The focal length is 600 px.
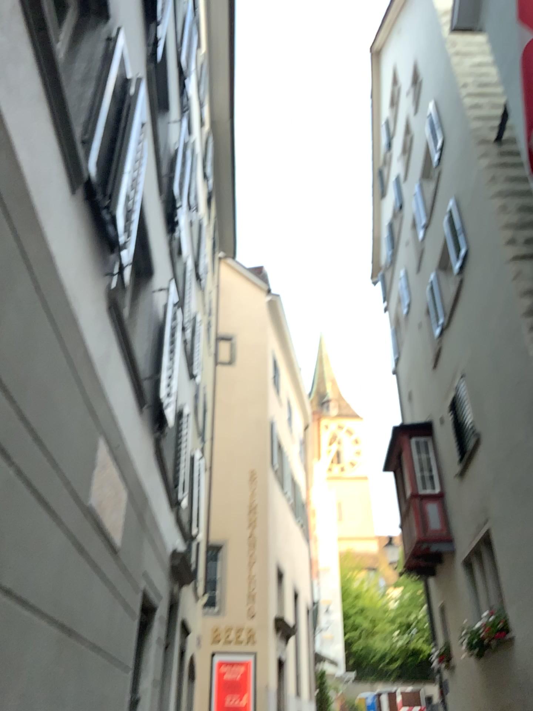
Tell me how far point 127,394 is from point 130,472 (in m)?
0.57

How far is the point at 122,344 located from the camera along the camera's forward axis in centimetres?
420

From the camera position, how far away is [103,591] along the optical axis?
3703 millimetres

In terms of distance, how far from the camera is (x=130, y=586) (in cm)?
445

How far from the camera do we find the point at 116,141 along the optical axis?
359 cm

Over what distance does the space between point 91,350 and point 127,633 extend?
230 cm

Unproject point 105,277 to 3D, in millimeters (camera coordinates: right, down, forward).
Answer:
(-992, -464, 3670)

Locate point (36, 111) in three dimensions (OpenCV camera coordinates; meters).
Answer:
(-0.92, -0.96, 2.38)

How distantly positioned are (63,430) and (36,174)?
1.17m

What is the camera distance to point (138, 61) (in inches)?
180

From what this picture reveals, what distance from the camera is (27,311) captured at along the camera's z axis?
2.30 meters

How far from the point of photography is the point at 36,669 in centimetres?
247

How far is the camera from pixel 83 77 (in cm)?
327

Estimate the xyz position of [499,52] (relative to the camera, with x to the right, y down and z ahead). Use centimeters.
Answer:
(133, -173, 344)

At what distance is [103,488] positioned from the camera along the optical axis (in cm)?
371
